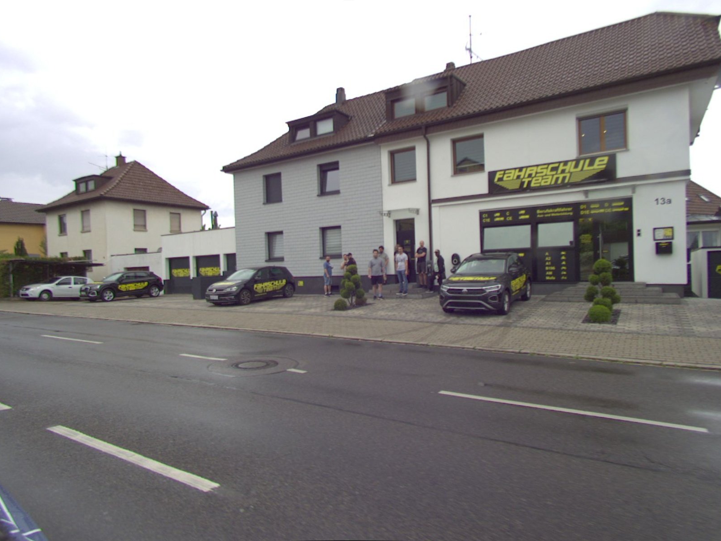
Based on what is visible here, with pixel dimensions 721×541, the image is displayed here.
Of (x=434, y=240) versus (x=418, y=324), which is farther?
(x=434, y=240)

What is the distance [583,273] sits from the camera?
590 inches

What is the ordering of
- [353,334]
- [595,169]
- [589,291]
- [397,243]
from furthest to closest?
[397,243]
[595,169]
[589,291]
[353,334]

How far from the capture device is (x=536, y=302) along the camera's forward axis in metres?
13.7

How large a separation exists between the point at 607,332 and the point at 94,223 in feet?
109

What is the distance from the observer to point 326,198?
2043 centimetres

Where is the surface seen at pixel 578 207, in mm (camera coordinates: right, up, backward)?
(7170, 2013, -14956)

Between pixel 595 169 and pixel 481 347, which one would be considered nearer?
pixel 481 347

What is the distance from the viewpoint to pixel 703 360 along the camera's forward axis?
7020mm

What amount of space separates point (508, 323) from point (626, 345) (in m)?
2.89

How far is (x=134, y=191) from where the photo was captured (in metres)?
33.4

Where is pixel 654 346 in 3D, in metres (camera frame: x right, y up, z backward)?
(5.19, -1.29, -8.06)

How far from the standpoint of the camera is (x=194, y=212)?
37.2 metres

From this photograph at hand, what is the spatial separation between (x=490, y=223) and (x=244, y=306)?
9781 millimetres

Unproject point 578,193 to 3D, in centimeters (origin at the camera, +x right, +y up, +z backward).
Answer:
(717, 246, -1491)

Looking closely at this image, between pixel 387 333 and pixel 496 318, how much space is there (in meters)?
3.12

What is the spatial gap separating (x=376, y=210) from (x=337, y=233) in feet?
7.81

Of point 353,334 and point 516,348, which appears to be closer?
point 516,348

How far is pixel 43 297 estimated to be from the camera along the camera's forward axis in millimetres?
25572

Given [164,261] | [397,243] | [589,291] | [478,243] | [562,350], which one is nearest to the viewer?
[562,350]

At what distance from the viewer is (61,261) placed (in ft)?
93.3

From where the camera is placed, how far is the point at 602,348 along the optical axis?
26.1 ft

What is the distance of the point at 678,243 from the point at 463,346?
29.9ft
